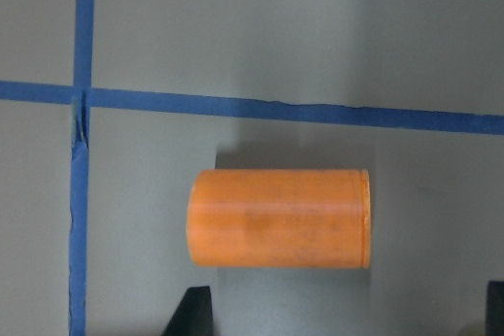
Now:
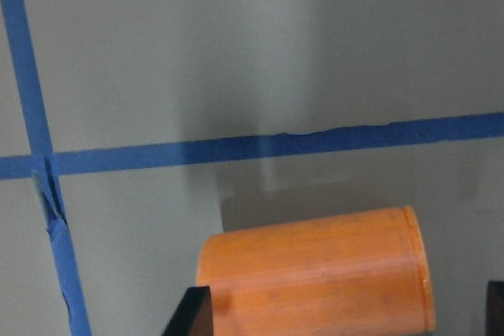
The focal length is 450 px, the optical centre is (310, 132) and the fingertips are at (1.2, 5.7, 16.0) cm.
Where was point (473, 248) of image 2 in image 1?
[412, 215]
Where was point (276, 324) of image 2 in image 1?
[245, 241]
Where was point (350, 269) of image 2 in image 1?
[310, 205]
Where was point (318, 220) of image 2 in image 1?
[291, 170]
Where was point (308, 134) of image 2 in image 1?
[296, 105]
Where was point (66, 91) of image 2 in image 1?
[112, 41]
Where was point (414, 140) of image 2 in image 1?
[378, 123]
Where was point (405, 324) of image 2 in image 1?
[345, 251]
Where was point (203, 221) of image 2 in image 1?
[200, 159]
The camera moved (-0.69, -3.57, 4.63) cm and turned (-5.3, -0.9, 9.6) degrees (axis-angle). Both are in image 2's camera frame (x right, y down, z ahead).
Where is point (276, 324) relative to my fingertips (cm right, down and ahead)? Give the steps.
Same point in image 1: (245, 241)
Lens distortion: small
With the camera's turn undone = (245, 241) rotated by (5.3, 0.9, -9.6) degrees = (269, 206)
Parallax in y = 206 - 324 = -118 px
Pixels from centre = 206 - 132 = 74 px
Depth = (focal length * move down - pixels from centre * move ahead) / parallax = (450 * (-3.57) - 74 * 4.63) / (-118) = (-1606.5 - 342.62) / (-118) = -1949.12 / (-118) = 16.5 cm
Right of the camera = (x - centre x) * depth / focal length = (276 - 310) * 16.5 / 450 = -1.2 cm
Down from the camera = (y - centre y) * depth / focal length = (324 - 132) * 16.5 / 450 = 7.0 cm
From the fingertips = (right, down, depth) - fingertips = (-1.2, 7.0, 16.5) - (1.2, 5.7, 16.0) = (-2.4, 1.3, 0.5) cm
Between the fingers? maybe
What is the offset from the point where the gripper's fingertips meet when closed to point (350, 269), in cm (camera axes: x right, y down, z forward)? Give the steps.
Same point in image 1: (310, 205)
Lens distortion: small
With the camera's turn undone = (310, 205) rotated by (5.3, 0.9, -9.6) degrees = (326, 161)
Parallax in y = 161 - 269 = -108 px
Pixels from centre = 161 - 132 = 29 px
Depth = (focal length * move down - pixels from centre * move ahead) / parallax = (450 * (-3.57) - 29 * 4.63) / (-108) = (-1606.5 - 134.27) / (-108) = -1740.77 / (-108) = 16.1 cm
Right of the camera = (x - centre x) * depth / focal length = (350 - 310) * 16.1 / 450 = 1.4 cm
Down from the camera = (y - centre y) * depth / focal length = (269 - 132) * 16.1 / 450 = 4.9 cm
From the fingertips = (right, down, depth) - fingertips = (1.4, 4.9, 16.1) - (1.2, 5.7, 16.0) = (0.2, -0.8, 0.1) cm
Between the fingers? yes
